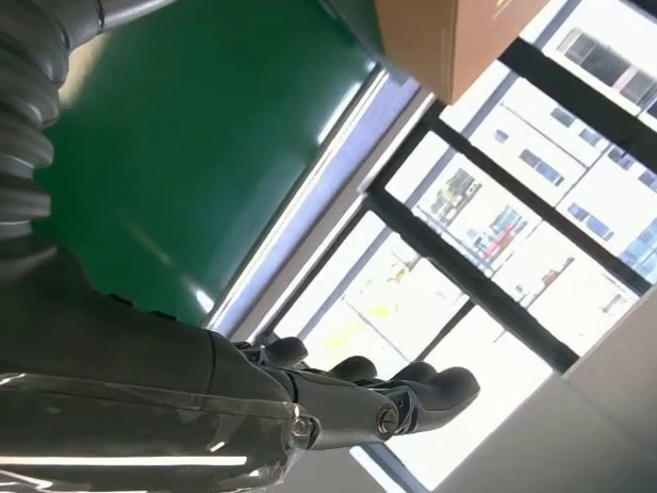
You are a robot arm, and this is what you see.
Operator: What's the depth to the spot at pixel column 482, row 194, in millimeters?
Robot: 2933 millimeters.
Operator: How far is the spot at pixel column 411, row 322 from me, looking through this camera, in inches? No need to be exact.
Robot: 117 inches.
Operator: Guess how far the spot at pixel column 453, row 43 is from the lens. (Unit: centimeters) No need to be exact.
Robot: 46 centimeters.
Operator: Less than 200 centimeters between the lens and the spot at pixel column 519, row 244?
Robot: No.
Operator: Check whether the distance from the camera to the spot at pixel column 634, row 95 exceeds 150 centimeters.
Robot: Yes.
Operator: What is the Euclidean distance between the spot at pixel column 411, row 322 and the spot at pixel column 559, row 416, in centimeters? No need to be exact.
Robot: 104 centimeters.
